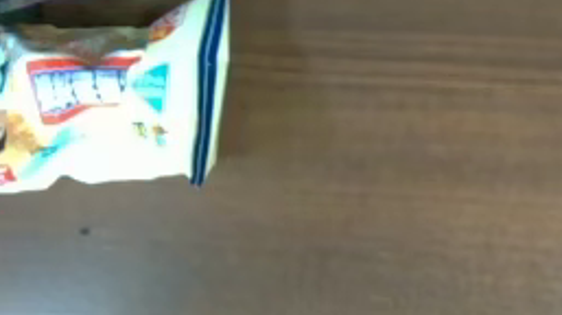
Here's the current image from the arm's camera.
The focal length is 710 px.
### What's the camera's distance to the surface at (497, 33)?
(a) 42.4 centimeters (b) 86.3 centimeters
a

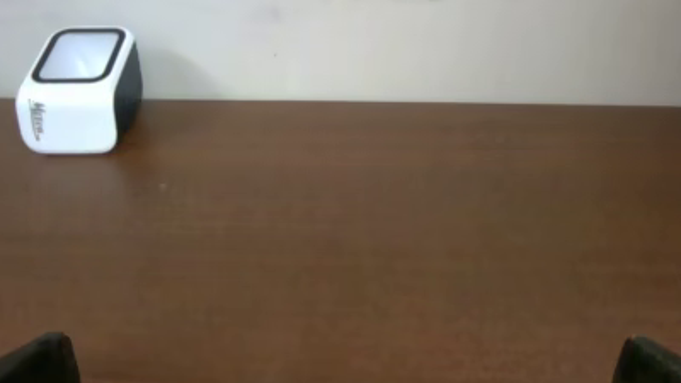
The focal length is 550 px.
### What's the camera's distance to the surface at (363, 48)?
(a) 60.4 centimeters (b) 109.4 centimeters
a

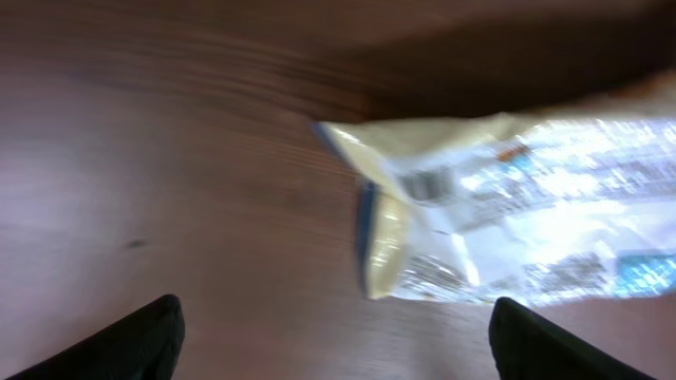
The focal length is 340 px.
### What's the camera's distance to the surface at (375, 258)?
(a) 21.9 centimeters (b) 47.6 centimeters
a

